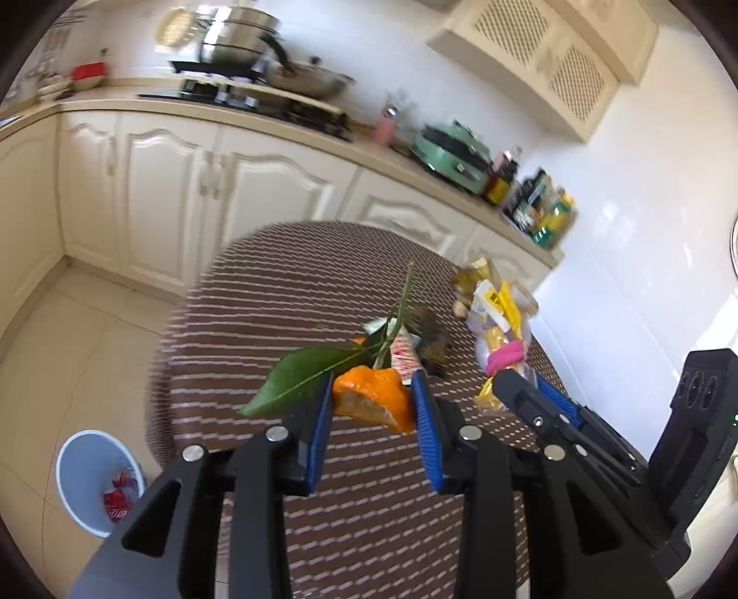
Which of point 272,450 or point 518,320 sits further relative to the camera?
point 518,320

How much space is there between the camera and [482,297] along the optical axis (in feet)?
0.595

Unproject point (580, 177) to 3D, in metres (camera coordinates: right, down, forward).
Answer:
(0.875, -0.548, 0.854)

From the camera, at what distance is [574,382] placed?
75.5 cm

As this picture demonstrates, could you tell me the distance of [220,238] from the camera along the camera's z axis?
800mm

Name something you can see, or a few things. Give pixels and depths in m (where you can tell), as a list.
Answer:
- broad green leaf (295, 377): 0.126 m
- twig (404, 296)
- white bin (94, 479)
- tabletop (258, 295): 0.270 m

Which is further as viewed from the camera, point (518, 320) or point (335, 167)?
point (335, 167)

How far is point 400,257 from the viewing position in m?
0.470

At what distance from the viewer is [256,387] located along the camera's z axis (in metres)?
0.198

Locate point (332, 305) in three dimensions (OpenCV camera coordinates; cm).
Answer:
(-4.3, -0.4, 30.8)

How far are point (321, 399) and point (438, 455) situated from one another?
4.5 cm

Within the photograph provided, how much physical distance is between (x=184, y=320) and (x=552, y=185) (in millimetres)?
1347

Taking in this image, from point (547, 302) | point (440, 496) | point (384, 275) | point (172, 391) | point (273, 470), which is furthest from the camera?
point (547, 302)

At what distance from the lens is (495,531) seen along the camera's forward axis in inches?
1.62

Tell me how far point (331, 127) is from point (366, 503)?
994mm

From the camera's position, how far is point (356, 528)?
149 millimetres

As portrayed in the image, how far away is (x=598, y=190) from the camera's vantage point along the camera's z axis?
2.516 feet

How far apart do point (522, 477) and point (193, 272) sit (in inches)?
42.11
